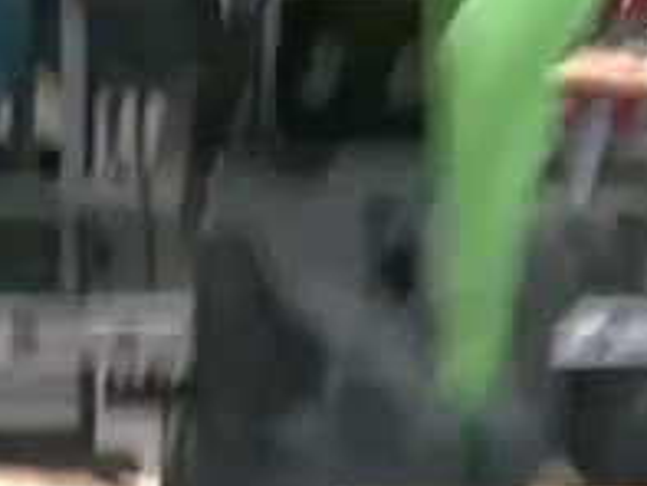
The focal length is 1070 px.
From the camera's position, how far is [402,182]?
0.218 metres

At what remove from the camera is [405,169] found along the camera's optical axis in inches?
8.78

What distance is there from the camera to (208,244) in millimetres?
197

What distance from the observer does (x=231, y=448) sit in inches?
7.83

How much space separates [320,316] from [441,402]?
0.029m

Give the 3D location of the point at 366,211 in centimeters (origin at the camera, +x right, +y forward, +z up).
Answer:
(0.8, 20.8, 0.5)

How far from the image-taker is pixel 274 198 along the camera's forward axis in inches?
8.03

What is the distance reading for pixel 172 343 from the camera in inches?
8.48

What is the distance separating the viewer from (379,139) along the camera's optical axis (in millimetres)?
234

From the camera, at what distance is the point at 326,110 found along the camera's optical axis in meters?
0.230

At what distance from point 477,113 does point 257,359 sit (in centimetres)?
8.2

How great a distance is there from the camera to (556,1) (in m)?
0.126

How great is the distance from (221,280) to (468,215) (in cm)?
7.3

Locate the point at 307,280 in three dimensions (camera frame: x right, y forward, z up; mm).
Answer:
(-3, 183, -7)

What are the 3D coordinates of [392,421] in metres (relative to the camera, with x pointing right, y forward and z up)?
(0.010, 0.153, -0.026)
